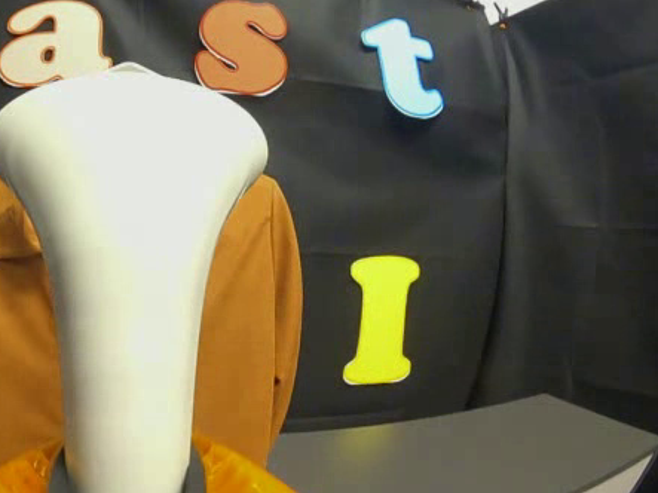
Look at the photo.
**From this vantage point, how far off is the grey worktop seen at (462,464) (cm)?**
51.7 cm.

**From the camera's point of view, is the point at (364,24) or the garment steamer seen at (128,269) farther away?**
The point at (364,24).

**Could you work out the distance between the garment steamer seen at (128,269) and the grey worktop seen at (462,464) (cm)?**
54.6 cm.

**Find the real distance, not the image one, between the point at (364,24) and the point at (507,407). (Unit: cm)**
94.2 cm.

**What's the z-distance of the point at (424,103) from the camera (cm)?**
106.9 cm.

